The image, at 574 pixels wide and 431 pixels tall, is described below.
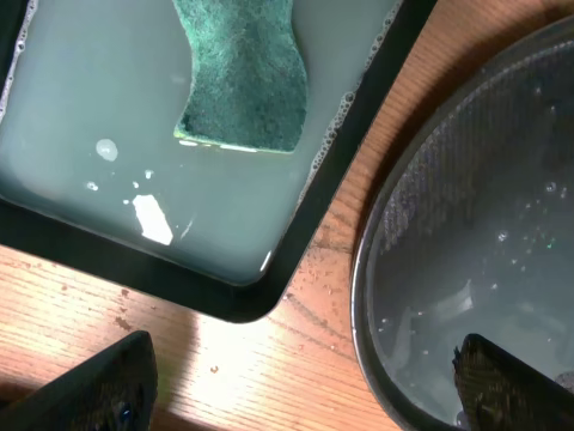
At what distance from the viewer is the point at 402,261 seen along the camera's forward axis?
27.1 centimetres

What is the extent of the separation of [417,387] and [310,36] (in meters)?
0.272

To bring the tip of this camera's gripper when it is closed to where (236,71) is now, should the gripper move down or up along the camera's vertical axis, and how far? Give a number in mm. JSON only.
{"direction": "up", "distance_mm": 107}

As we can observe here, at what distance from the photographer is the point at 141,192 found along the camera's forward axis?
23.9 centimetres

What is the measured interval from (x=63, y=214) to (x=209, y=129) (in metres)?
0.109

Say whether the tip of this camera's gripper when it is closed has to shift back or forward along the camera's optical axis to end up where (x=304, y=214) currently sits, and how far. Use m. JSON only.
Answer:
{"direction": "forward", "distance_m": 0.147}

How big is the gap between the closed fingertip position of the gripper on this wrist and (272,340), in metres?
0.197

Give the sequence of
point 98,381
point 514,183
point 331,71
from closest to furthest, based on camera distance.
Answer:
1. point 98,381
2. point 331,71
3. point 514,183

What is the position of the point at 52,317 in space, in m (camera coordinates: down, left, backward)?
(0.067, 0.155, -0.262)

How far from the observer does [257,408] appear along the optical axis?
0.986 feet

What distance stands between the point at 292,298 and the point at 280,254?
42mm

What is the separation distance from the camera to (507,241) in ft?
0.897

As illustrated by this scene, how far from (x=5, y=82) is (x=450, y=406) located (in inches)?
15.06

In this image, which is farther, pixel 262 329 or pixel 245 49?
pixel 262 329

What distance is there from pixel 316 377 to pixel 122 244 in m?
0.172

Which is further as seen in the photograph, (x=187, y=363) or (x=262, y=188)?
(x=187, y=363)

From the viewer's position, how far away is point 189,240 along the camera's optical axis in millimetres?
250

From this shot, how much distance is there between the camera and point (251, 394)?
0.970ft

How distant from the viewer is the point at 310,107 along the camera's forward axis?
0.756 ft

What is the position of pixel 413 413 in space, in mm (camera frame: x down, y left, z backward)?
(158, -101, -303)

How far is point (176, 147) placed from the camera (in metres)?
0.232

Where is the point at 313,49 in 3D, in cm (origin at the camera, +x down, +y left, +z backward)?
(-9.4, -1.6, -22.1)

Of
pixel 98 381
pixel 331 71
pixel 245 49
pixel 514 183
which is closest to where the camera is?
pixel 98 381

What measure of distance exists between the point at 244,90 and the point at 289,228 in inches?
3.57

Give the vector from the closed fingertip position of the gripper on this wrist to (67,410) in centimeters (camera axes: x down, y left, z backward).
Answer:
(-0.3, 4.0, 3.1)

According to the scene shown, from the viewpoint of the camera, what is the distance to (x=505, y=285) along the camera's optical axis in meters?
0.285

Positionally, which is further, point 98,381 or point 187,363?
point 187,363
